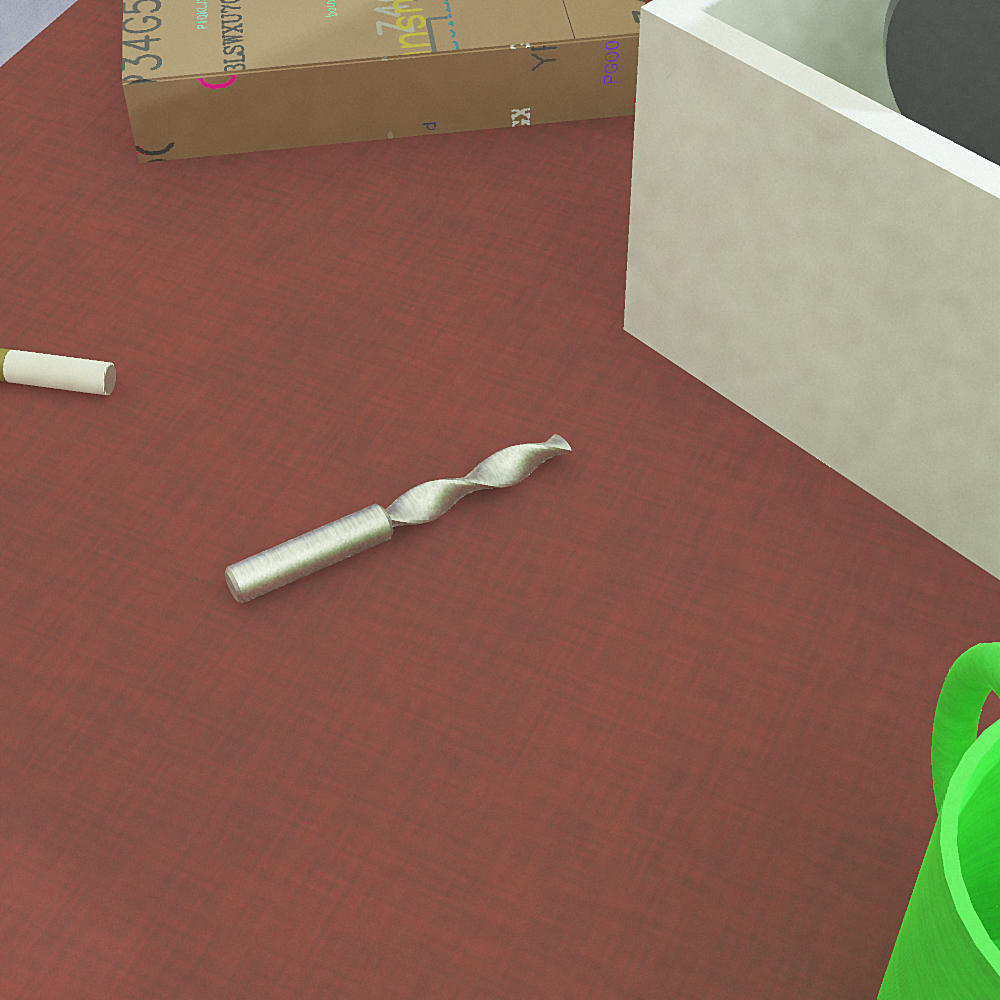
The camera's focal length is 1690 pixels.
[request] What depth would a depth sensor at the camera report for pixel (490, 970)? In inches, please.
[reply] 16.0 in.
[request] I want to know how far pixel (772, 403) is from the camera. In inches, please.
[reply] 20.4 in.
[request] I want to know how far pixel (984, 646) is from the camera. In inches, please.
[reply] 14.4 in.
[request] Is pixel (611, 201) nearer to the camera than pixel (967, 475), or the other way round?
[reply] Pixel (967, 475).
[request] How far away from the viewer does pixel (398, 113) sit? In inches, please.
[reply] 24.5 in.
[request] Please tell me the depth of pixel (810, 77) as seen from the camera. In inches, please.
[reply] 17.5 in.
